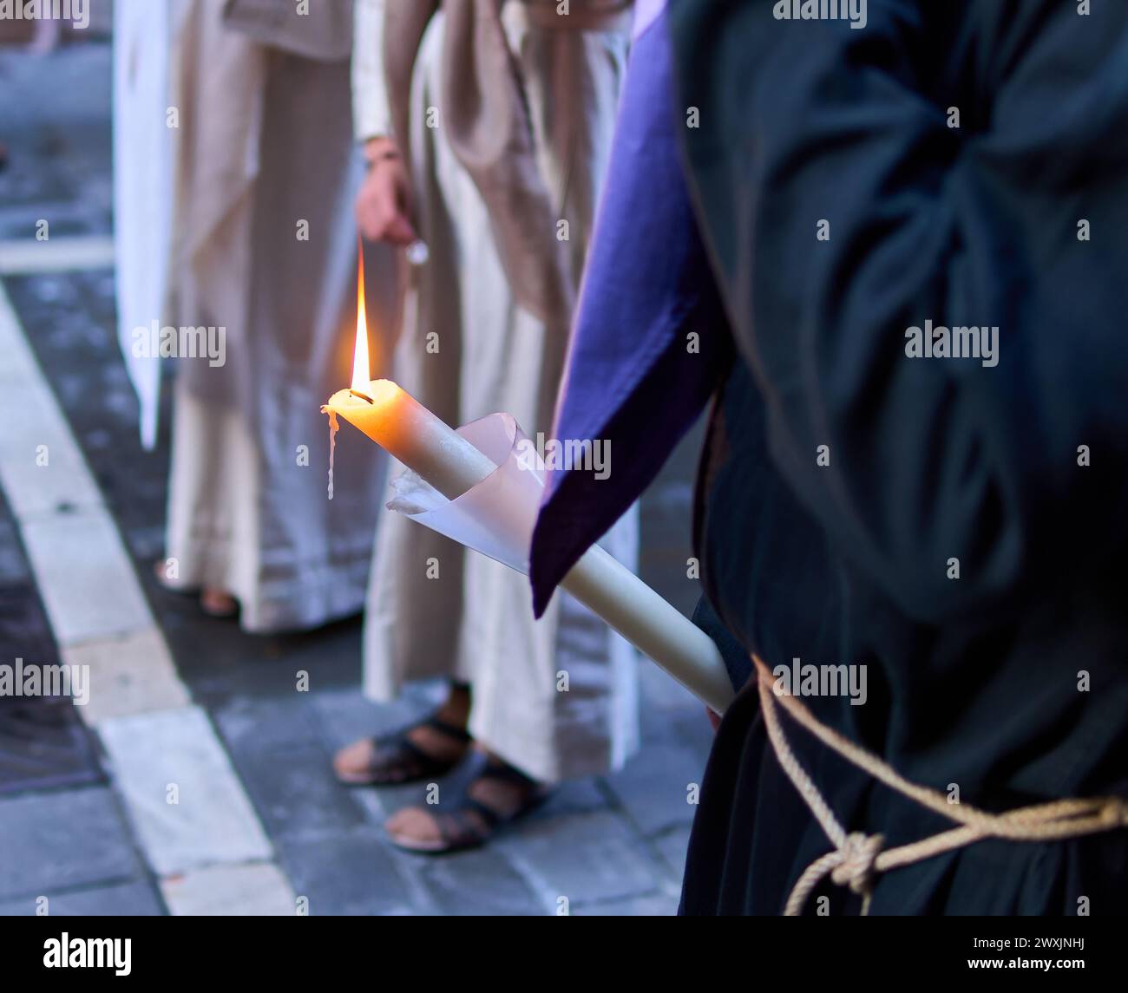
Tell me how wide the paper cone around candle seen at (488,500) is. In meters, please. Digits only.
0.12
